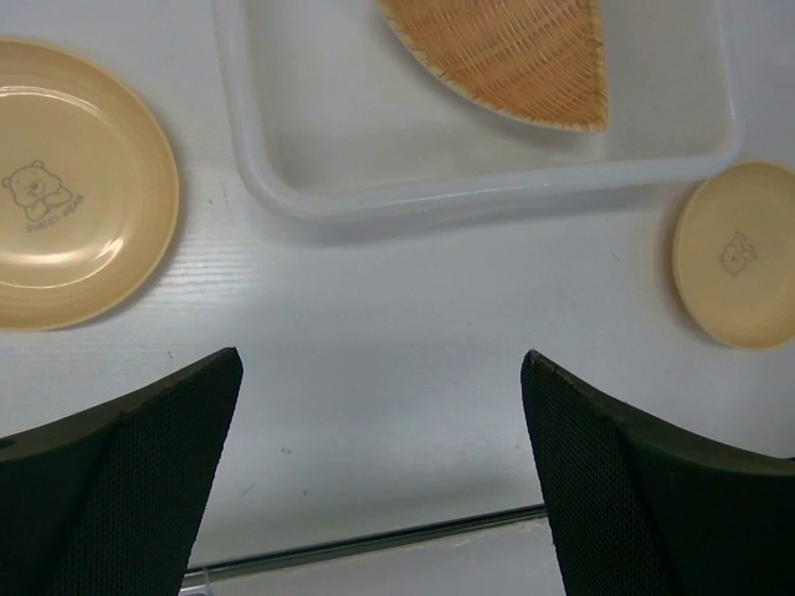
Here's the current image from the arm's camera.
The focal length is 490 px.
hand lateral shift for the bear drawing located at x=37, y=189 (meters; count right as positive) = -0.257
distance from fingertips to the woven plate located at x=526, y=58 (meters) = 0.389
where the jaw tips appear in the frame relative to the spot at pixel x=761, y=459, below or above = above
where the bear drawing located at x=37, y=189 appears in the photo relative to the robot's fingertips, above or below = above
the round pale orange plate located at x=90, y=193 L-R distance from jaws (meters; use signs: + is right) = -0.225
